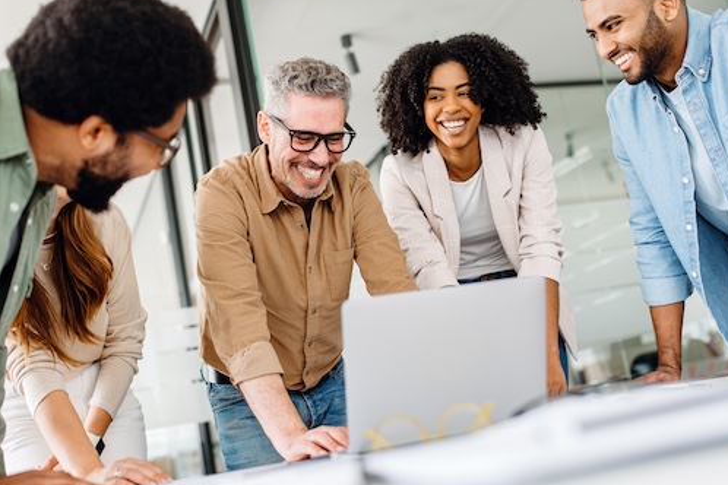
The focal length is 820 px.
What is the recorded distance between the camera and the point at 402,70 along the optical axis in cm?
234

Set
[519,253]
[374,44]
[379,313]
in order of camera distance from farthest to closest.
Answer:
[374,44] > [519,253] > [379,313]

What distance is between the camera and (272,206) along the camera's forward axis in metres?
1.89

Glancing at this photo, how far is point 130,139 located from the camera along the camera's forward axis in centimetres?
122

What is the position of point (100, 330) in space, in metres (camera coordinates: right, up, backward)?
(-0.62, -0.21, -1.93)

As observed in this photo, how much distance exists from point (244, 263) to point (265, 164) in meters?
0.29

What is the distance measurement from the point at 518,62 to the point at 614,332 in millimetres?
1867

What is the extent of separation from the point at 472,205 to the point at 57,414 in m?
1.15

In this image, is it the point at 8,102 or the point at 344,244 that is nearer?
the point at 8,102

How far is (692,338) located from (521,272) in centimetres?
262

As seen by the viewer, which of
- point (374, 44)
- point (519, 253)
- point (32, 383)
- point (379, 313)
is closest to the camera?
point (379, 313)

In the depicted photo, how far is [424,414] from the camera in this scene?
3.48 ft

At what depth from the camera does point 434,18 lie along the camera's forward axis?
3.86 metres

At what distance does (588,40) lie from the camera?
3.84 meters

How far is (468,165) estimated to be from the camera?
2212mm

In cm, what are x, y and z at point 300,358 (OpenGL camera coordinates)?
(-15, -28, -194)

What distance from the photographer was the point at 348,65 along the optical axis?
12.1 ft

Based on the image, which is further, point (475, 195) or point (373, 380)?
point (475, 195)

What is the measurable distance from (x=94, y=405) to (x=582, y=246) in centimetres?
257

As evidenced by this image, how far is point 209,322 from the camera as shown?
1816mm

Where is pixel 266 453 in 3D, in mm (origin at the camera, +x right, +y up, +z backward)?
(-222, -483, -1866)

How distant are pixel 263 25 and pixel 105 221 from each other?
1906 mm

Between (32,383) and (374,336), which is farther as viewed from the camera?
(32,383)
